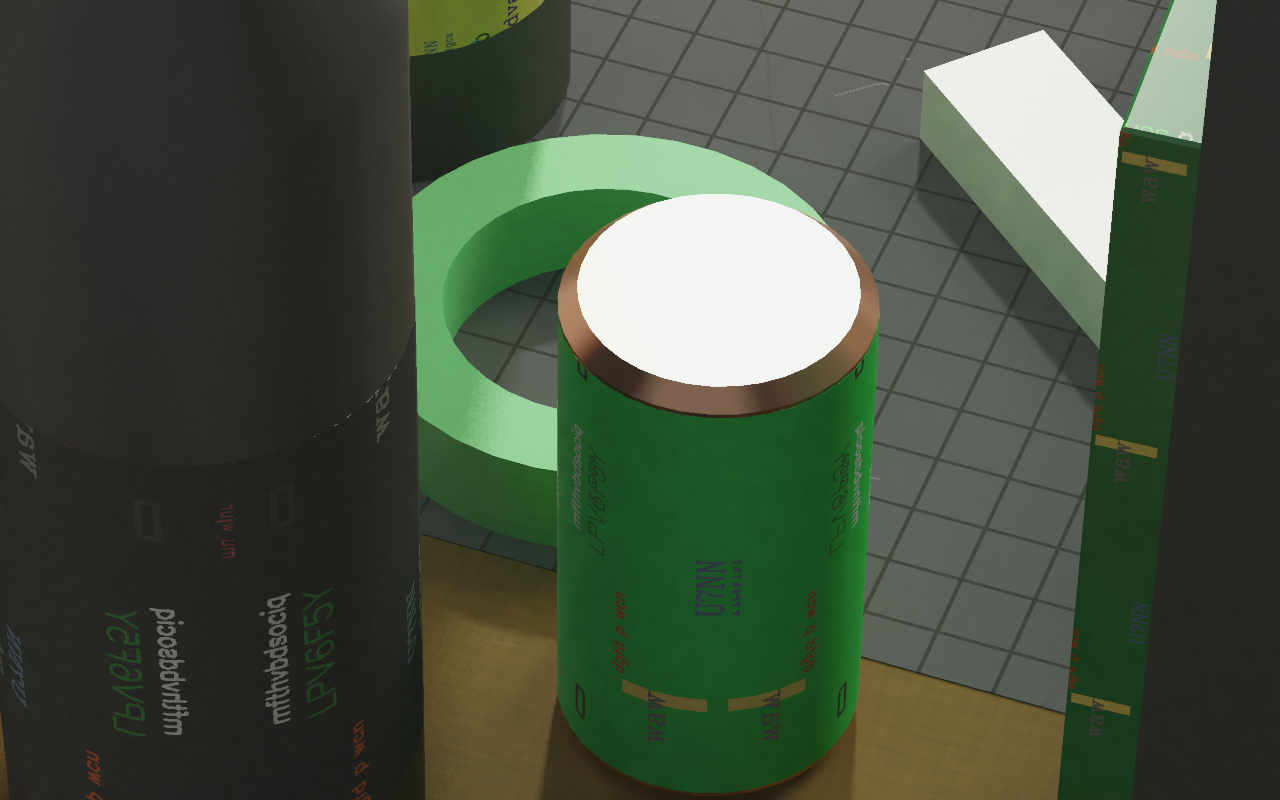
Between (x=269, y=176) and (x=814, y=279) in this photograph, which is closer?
(x=269, y=176)

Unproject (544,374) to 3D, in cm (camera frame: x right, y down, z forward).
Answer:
(-2.2, -0.6, 131.4)

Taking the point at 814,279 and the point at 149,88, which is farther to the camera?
the point at 814,279

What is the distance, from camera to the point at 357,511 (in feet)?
3.610

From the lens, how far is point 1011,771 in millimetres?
1226

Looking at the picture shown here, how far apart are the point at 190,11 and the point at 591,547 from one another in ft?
0.683

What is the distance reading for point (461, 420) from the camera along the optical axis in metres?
1.268

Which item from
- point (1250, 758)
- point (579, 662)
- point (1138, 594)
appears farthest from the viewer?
point (579, 662)

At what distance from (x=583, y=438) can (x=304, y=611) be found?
8.3 cm

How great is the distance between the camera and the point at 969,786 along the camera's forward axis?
1.223 meters

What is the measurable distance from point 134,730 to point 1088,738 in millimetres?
194

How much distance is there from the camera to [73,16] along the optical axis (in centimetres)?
101.3

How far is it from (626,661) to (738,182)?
0.173 meters

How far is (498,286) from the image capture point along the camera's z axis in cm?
133.2

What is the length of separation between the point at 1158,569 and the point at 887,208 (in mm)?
421

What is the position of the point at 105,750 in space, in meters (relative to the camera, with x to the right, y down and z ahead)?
(-0.107, 0.070, 1.131)

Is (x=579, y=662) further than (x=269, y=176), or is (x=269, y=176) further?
(x=579, y=662)

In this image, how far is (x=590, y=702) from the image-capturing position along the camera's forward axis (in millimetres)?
1211

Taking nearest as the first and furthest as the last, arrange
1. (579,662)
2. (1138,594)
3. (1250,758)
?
(1250,758) → (1138,594) → (579,662)

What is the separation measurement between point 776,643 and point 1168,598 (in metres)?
0.246

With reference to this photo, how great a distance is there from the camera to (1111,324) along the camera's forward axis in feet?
3.527

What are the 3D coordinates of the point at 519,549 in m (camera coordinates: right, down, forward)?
(-0.027, 0.034, 1.272)

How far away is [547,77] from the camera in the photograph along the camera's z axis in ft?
4.485
